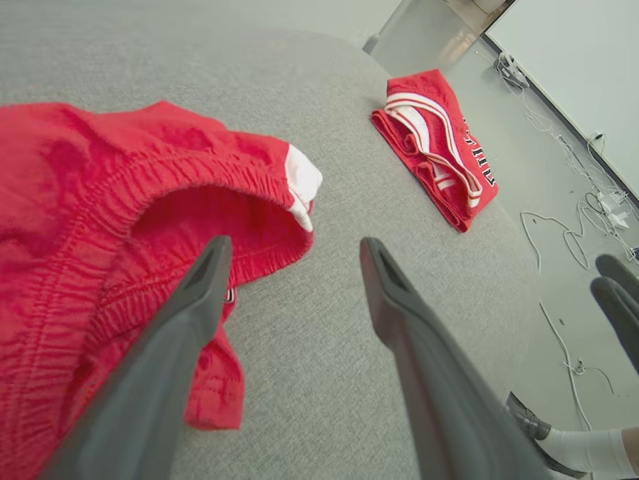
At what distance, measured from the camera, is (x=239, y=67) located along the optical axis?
29.6 cm

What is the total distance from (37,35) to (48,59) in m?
0.028

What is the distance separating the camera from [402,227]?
0.305m

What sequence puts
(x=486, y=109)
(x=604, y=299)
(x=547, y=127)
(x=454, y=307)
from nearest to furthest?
(x=604, y=299) < (x=454, y=307) < (x=486, y=109) < (x=547, y=127)

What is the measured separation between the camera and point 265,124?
265 millimetres

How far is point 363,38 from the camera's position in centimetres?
97.6

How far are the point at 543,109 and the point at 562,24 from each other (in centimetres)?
79.2

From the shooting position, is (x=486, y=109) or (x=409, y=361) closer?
(x=409, y=361)

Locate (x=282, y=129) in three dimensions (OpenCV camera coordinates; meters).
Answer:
(-0.032, -0.096, 0.276)

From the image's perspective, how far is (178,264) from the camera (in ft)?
0.432

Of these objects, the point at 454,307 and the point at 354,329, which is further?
the point at 454,307

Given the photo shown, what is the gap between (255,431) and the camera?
15.5 centimetres

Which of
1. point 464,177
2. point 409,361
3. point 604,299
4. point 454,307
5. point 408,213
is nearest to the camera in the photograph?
point 409,361

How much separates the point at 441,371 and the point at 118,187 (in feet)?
0.337

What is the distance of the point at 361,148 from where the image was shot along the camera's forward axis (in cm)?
33.3

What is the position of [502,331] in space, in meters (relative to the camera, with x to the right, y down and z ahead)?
(0.176, 0.088, 0.334)

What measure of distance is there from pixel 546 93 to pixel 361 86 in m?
3.734

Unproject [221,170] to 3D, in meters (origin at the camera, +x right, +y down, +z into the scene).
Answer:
(-0.038, -0.027, 0.123)

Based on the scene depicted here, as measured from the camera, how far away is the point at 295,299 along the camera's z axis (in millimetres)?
200

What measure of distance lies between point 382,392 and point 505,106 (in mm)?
2864

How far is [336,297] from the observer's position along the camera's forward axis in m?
0.220

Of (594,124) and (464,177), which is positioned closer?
(464,177)

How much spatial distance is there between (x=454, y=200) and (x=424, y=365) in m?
0.325
